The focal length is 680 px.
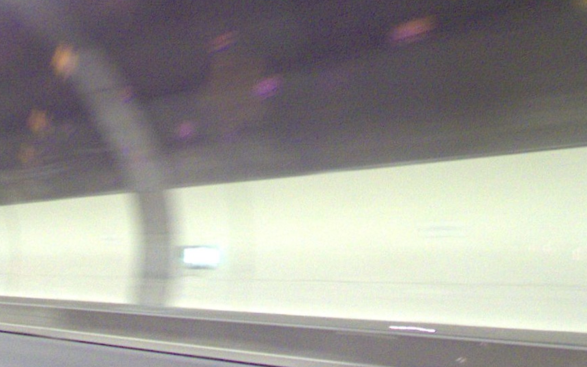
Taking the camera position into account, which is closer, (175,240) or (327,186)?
(327,186)

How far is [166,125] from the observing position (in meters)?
16.3

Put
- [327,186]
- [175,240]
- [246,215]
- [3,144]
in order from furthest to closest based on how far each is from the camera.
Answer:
[3,144]
[175,240]
[246,215]
[327,186]

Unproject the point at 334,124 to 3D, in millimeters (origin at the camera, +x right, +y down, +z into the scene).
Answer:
(801, -1130, 13995)

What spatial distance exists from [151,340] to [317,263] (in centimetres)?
558

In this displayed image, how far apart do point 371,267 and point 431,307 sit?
1525mm

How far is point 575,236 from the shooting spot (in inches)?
463

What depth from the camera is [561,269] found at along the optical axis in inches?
466

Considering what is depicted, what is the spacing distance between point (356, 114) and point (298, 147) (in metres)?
1.64

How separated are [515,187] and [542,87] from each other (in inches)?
67.5

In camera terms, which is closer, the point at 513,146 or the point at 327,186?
the point at 513,146

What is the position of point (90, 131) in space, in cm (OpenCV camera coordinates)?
(-541, -134, 1784)

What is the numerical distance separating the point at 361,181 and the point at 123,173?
280 inches

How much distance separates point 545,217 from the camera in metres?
12.1

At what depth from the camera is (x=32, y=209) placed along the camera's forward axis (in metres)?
20.9

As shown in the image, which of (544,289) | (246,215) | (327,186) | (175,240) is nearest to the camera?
(544,289)

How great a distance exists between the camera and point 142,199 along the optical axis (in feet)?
58.8

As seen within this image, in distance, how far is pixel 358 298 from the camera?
45.5 ft

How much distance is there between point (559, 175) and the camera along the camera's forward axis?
1189cm

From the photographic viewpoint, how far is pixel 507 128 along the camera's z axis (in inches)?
479

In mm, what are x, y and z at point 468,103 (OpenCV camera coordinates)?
(3002, -1329, 12366)

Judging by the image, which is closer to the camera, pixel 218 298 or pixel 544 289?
pixel 544 289

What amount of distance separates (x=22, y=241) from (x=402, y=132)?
1402 centimetres
